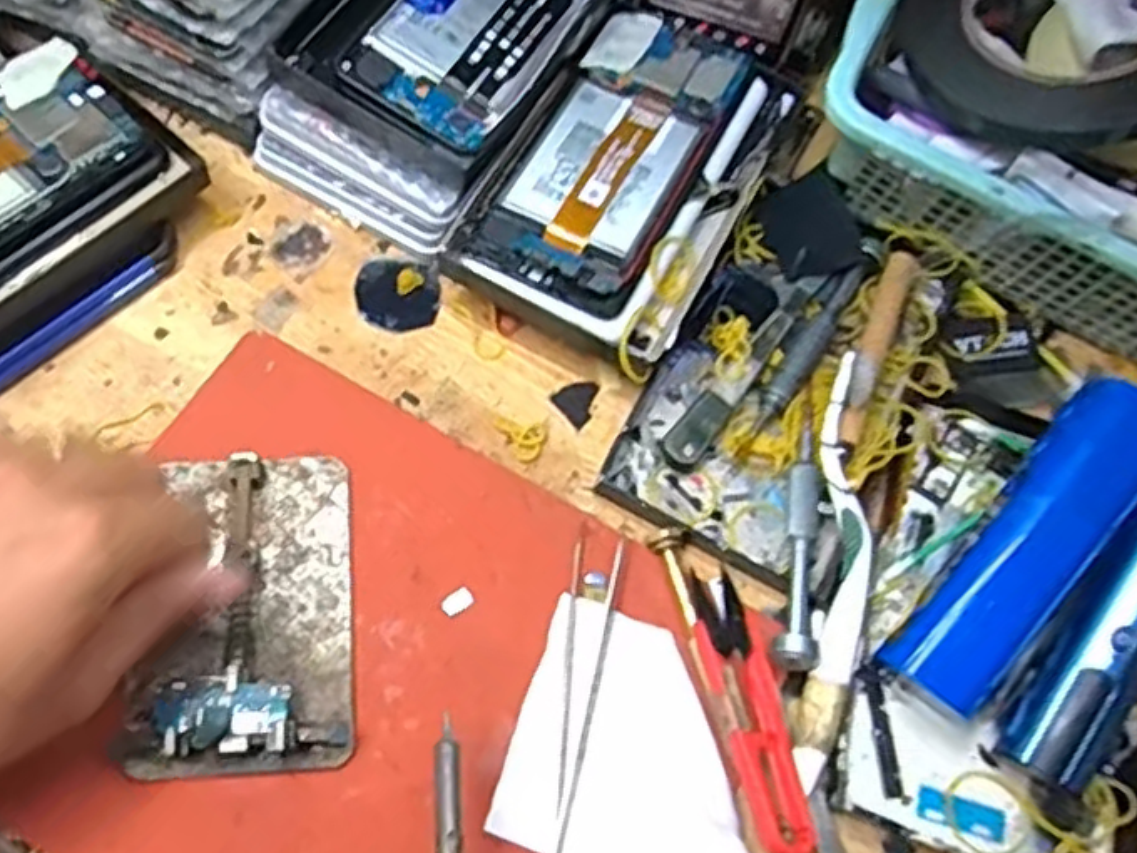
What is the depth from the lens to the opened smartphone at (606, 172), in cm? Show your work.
Opposite edges: (685, 25), (527, 303)
True size across the view ≈ 14.0 cm
Size in pixels = √((685 − 527)² + (303 − 25)²) = 320 px
Focal length ≈ 970 px
Distance = focal length × true size ÷ size in pixels = 970 × 14.0 ÷ 320 = 42.4 cm
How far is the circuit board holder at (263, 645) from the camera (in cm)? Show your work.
Opposite edges: (240, 452), (238, 773)
True size across the view ≈ 11.7 cm
Size in pixels = √((240 − 238)² + (773 − 452)²) = 321 px
Distance = focal length × true size ÷ size in pixels = 970 × 11.7 ÷ 321 = 35.4 cm
